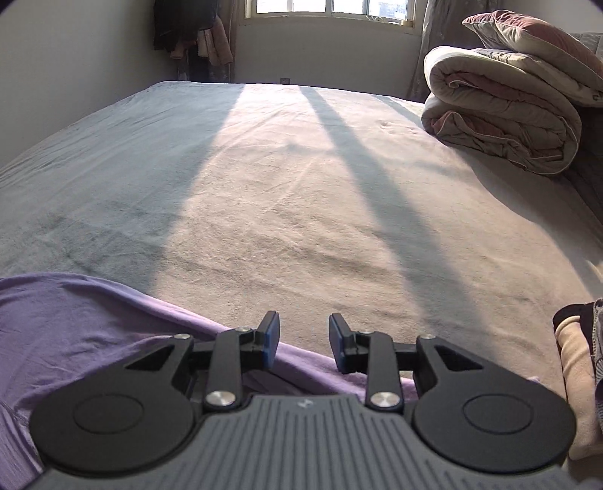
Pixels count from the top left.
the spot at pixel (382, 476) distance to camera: 3 cm
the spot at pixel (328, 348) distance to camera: 21 cm
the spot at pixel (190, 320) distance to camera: 19 cm
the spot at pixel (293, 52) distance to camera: 187 cm
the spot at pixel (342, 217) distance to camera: 34 cm
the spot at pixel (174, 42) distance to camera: 160 cm
